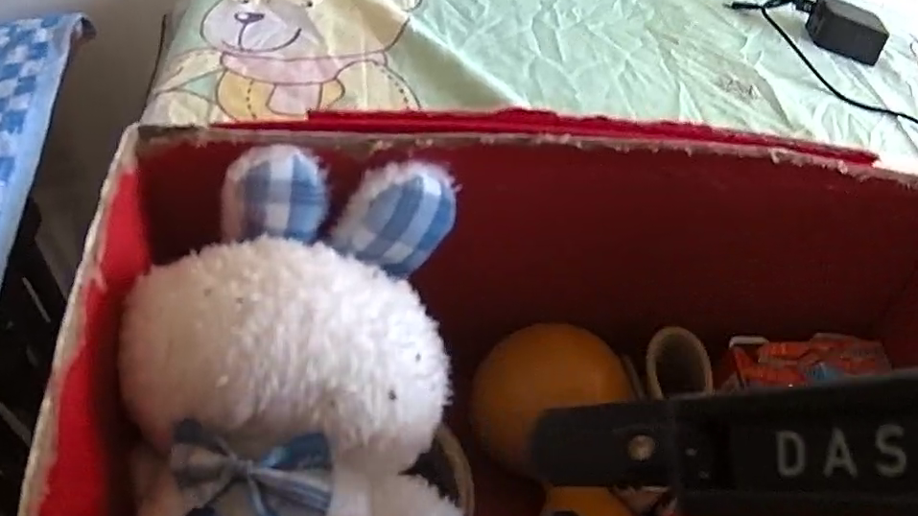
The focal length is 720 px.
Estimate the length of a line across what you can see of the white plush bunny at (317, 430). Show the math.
Real size ≈ 7.1 cm
Opposite edges: (144, 434), (436, 428)
Size in pixels = sqrt((436 - 144)^2 + (434 - 428)^2) = 292 px
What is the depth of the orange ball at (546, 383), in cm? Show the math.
Real size ≈ 5.5 cm
Opposite edges: (477, 437), (603, 340)
Size in pixels = sqrt((603 - 477)^2 + (437 - 340)^2) = 159 px
Distance = focal length * real size / size in pixels = 720 * 5.5 / 159 = 24.9 cm
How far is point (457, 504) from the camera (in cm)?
19.4
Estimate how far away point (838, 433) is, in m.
0.071
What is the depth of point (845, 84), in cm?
45.4
